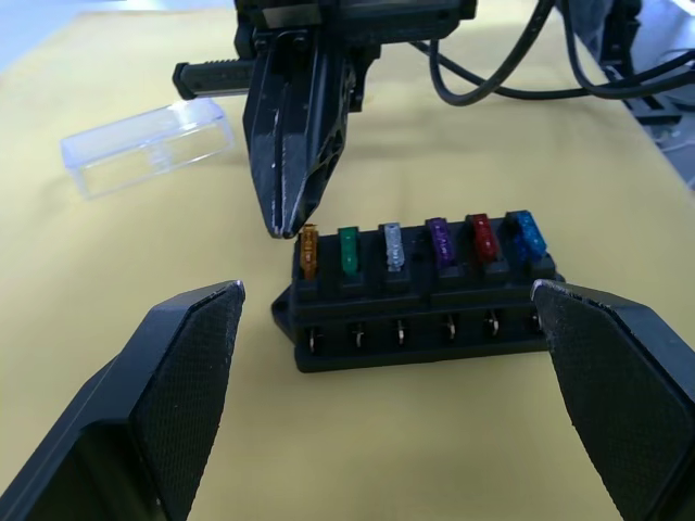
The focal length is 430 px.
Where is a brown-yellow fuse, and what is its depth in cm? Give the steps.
Pixel: (310, 250)
Edge pixels: (308, 225), (308, 279)
Size in the image = 279 - 225 = 54 px
Real size ~ 2.0 cm
Depth = focal length * real size / size in the image = 430 * 2.0 / 54 = 15.9 cm
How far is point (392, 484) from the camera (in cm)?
12.6
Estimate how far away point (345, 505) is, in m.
0.122
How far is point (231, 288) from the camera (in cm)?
9.7
